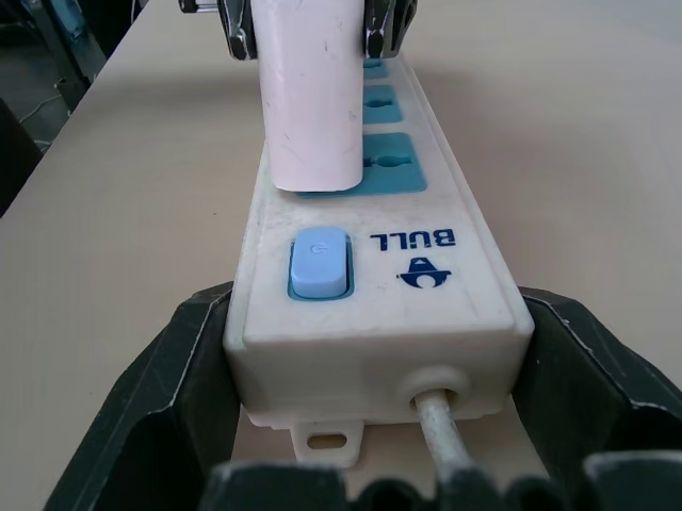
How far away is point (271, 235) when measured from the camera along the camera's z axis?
3.54 inches

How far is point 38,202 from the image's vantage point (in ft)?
0.565

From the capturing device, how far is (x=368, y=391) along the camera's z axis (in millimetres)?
78

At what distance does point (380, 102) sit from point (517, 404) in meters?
0.101

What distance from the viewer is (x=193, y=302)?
0.079m

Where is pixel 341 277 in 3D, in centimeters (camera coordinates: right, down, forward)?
(0.1, 0.4, 7.6)

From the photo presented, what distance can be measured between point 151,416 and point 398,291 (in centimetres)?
4.4

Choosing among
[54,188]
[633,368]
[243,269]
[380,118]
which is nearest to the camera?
[633,368]

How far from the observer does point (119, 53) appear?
305 mm

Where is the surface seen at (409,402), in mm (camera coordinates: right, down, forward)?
(14, 28, 80)

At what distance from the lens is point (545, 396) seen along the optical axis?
73 millimetres

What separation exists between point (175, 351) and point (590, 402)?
0.064m

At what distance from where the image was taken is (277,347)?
0.231 feet

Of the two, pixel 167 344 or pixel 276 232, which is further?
pixel 276 232

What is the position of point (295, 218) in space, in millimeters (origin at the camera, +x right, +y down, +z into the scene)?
(-9, -8, 93)

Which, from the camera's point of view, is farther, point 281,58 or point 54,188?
point 54,188

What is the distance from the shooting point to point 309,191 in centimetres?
9.9

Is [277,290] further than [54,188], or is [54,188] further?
[54,188]

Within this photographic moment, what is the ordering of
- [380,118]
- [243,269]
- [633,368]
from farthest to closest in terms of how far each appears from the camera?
1. [380,118]
2. [243,269]
3. [633,368]

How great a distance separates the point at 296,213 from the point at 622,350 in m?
0.066

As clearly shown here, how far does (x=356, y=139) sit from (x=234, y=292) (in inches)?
1.65

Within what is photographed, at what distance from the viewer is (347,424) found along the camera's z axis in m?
0.087

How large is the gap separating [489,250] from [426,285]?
0.017 metres
